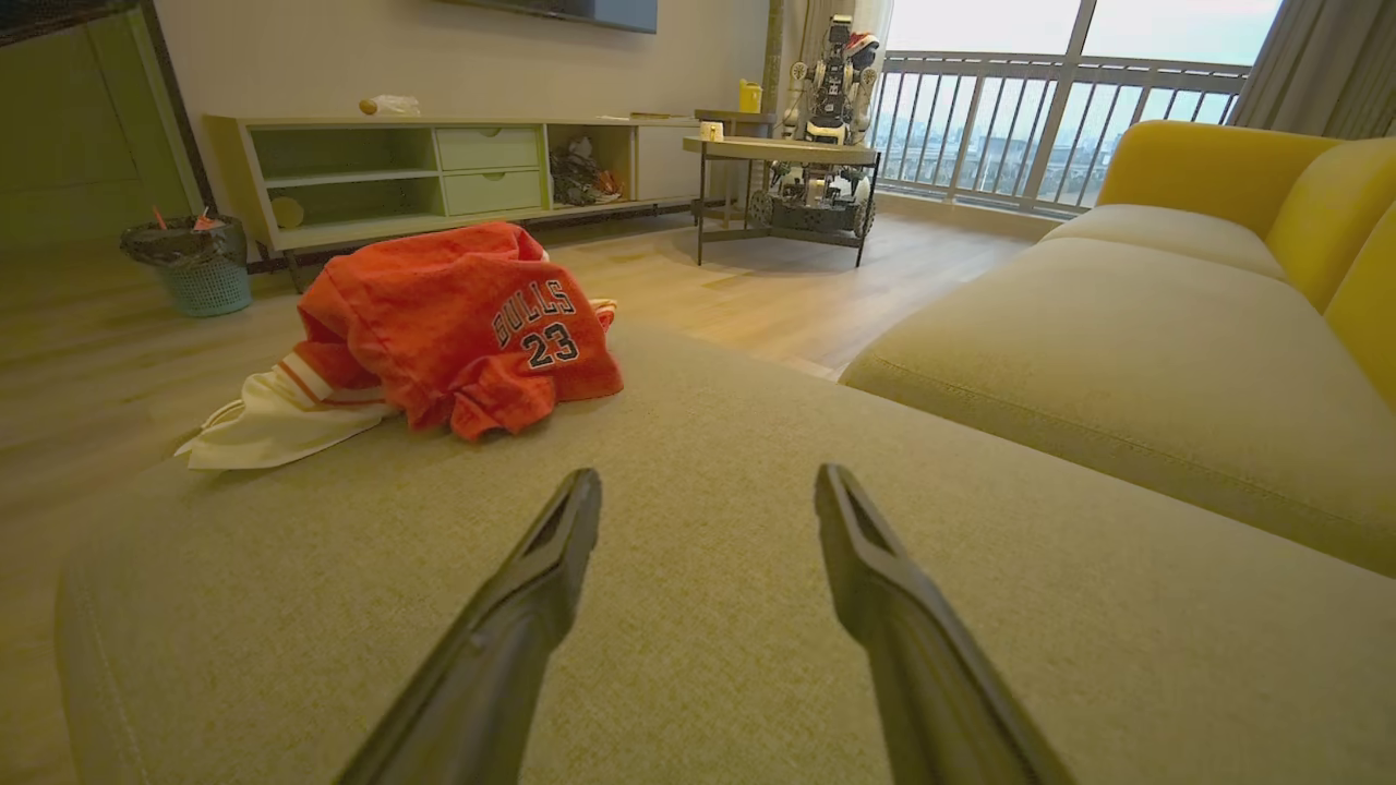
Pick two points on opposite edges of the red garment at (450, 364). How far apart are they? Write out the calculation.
Physical size ≈ 14.2 cm
Edge pixels: (429, 234), (463, 436)
Size in pixels = √((463 − 429)² + (436 − 234)²) = 205 px
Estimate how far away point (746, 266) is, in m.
2.294
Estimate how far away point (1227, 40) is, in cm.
254.6
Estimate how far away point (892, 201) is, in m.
3.748
